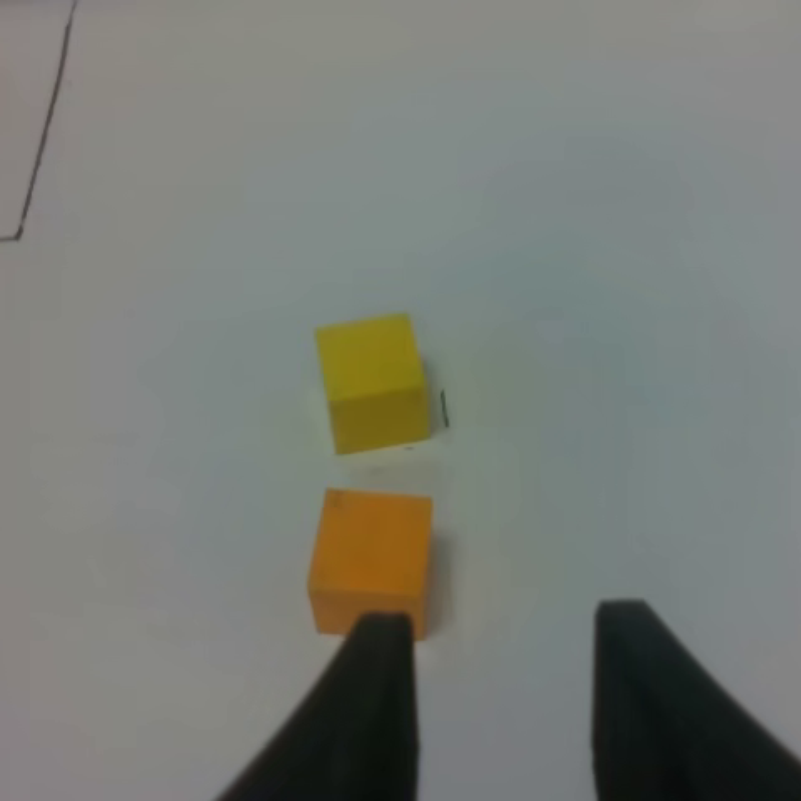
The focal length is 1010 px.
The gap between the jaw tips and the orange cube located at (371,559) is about twenty-five centimetres.
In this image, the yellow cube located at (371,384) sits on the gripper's left.
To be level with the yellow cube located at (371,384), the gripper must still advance twenty-eight centimetres.
